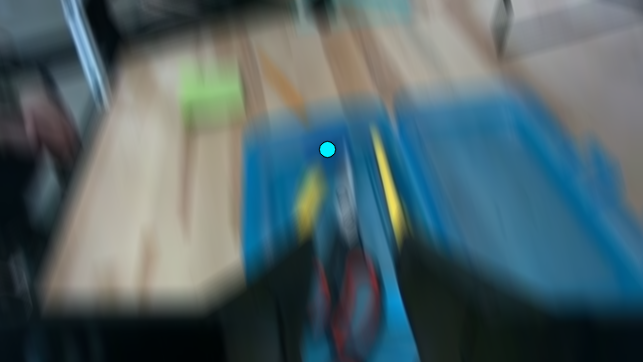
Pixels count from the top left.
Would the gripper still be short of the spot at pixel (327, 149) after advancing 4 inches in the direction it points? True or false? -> True
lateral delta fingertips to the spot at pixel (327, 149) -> Left by 0.4 inches
